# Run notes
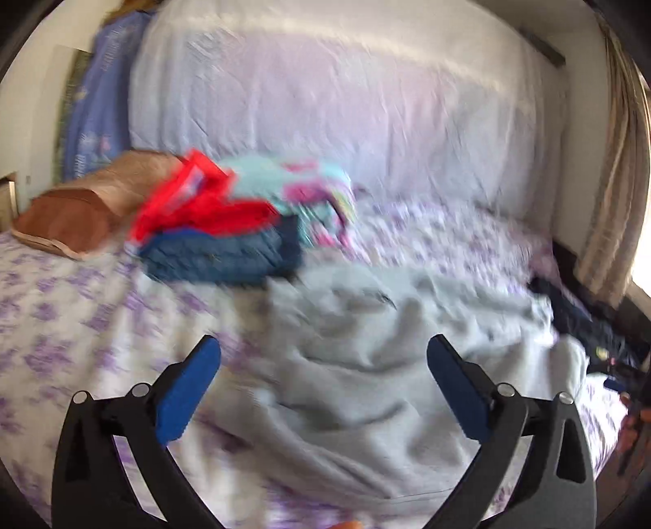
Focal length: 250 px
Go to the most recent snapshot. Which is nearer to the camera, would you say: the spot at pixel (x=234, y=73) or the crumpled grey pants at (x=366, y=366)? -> The crumpled grey pants at (x=366, y=366)
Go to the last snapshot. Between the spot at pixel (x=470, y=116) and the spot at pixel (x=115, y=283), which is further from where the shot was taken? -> The spot at pixel (x=470, y=116)
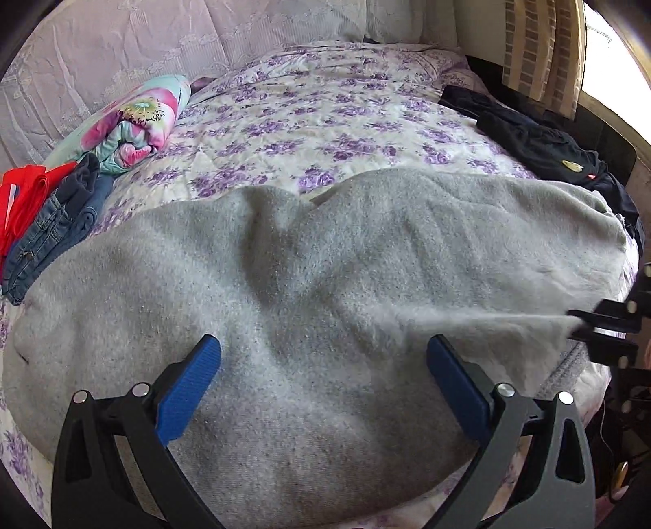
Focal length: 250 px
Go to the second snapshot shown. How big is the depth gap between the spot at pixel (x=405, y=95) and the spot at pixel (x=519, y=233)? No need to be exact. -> 34 centimeters
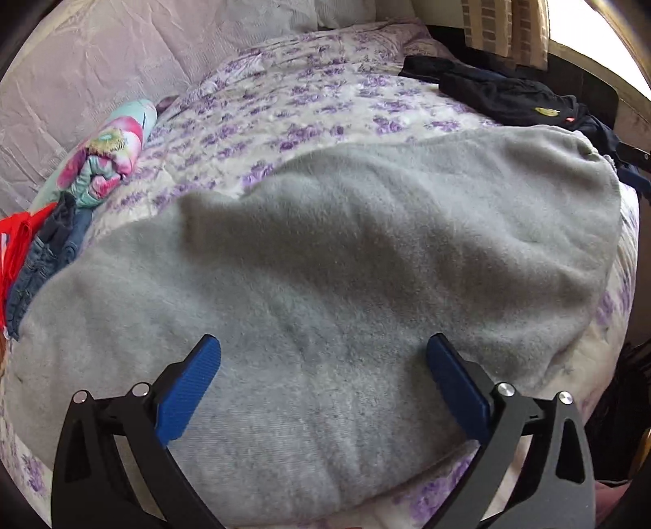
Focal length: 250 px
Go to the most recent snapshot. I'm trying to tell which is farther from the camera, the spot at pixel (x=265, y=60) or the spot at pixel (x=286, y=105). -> The spot at pixel (x=265, y=60)
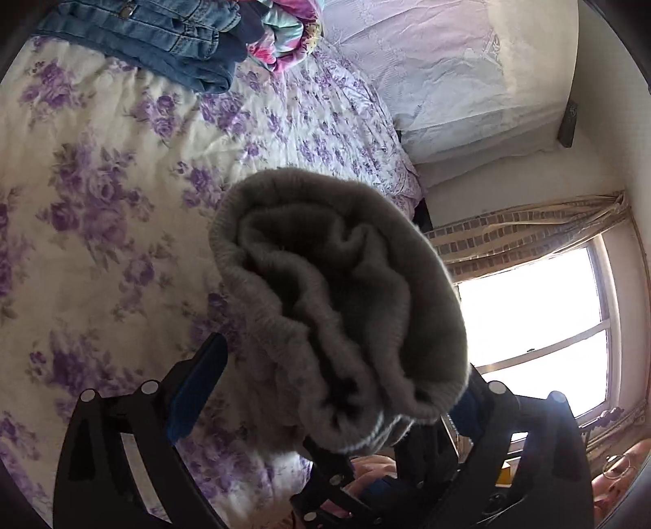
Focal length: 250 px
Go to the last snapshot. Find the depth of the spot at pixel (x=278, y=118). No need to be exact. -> 29 centimeters
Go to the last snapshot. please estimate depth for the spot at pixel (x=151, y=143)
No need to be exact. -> 13 centimeters
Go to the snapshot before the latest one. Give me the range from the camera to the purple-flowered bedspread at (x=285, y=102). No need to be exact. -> 39 centimeters
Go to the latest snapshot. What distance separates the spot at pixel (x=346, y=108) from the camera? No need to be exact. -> 65 centimeters
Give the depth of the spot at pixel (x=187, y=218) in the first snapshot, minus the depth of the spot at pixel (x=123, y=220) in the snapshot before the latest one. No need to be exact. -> 9 centimeters
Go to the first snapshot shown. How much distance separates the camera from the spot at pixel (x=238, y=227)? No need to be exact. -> 34 centimeters
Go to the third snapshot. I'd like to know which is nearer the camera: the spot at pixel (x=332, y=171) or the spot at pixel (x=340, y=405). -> The spot at pixel (x=340, y=405)
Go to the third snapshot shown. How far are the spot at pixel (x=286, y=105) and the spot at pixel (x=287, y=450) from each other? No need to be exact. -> 47 centimeters
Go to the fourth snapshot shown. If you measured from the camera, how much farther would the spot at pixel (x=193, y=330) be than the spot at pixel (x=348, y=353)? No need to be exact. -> 6 centimeters
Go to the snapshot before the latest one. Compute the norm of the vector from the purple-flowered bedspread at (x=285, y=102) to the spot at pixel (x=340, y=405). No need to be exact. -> 48 centimeters
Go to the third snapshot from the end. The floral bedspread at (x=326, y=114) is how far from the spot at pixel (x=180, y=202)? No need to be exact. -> 33 centimeters
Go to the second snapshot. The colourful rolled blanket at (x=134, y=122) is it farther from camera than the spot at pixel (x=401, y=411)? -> Yes
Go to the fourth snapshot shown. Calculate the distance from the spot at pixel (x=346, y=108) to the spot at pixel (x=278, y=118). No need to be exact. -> 48 centimeters
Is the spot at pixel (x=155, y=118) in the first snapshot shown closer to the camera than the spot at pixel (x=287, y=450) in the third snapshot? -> No
